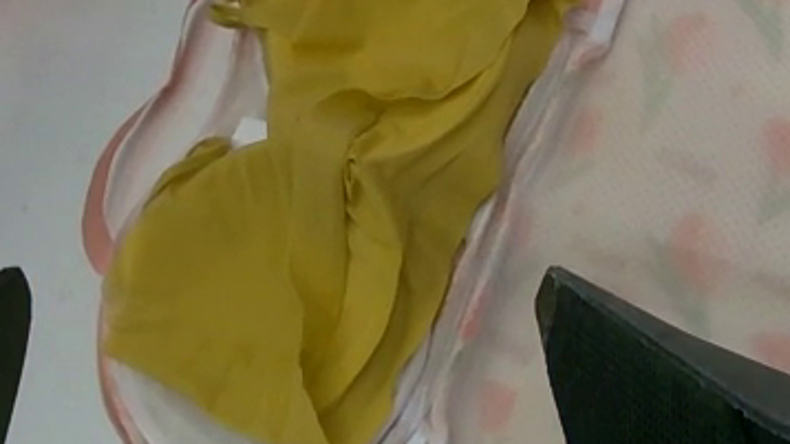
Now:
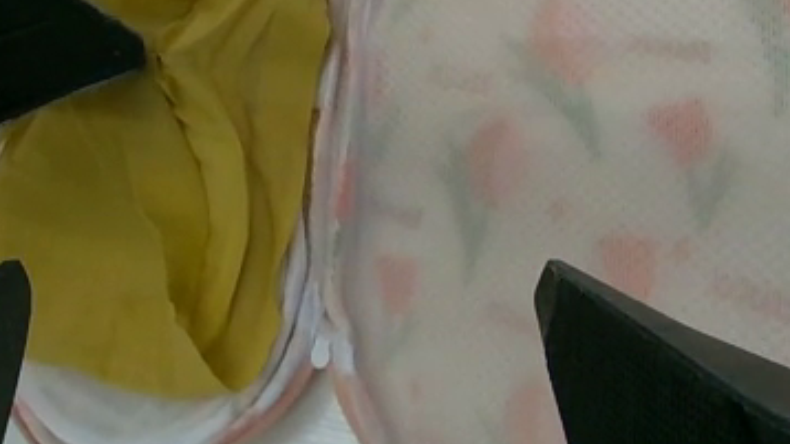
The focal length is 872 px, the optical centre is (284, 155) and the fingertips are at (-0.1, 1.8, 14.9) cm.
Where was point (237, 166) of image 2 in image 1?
[390, 270]
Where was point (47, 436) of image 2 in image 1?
out of view
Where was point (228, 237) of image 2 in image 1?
[363, 326]
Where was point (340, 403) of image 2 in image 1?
out of view
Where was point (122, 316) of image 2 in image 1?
[238, 363]
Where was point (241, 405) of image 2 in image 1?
out of view
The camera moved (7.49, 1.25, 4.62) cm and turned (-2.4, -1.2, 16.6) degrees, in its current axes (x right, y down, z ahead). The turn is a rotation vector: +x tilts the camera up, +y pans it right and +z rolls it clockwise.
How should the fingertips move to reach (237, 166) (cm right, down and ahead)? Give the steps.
In image 1: (390, 270)
Lens distortion: small
Without the rotation = (390, 270) rotated by (2.4, 1.2, -16.6) degrees = (431, 196)
Parallax in x = 431 - 237 = 194 px
Pixels from centre = 431 - 284 = 147 px
Depth = (focal length * move right - pixels from centre * move ahead) / parallax = (872 * 7.49 - 147 * 4.62) / 194 = (6531.28 - 679.14) / 194 = 5852.14 / 194 = 30.2 cm
Right of the camera = (x - centre x) * depth / focal length = (237 - 284) * 30.2 / 872 = -1.6 cm
Down from the camera = (y - centre y) * depth / focal length = (166 - 155) * 30.2 / 872 = 0.4 cm
From the fingertips = (right, down, depth) - fingertips = (-1.6, 0.4, 30.2) - (-0.1, 1.8, 14.9) = (-1.5, -1.4, 15.3) cm
Between the fingers? no
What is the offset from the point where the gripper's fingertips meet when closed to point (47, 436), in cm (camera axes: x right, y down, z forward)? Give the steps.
In image 1: out of view, so can't triangulate
Depth ≈ 33.2 cm
Right of the camera = (x - centre x) * depth / focal length = (47 - 284) * 33.2 / 872 = -9.0 cm
Down from the camera = (y - centre y) * depth / focal length = (436 - 155) * 33.2 / 872 = 10.7 cm
From the fingertips = (right, down, depth) - fingertips = (-9.0, 10.7, 33.2) - (-0.1, 1.8, 14.9) = (-8.9, 8.9, 18.3) cm
Between the fingers? no
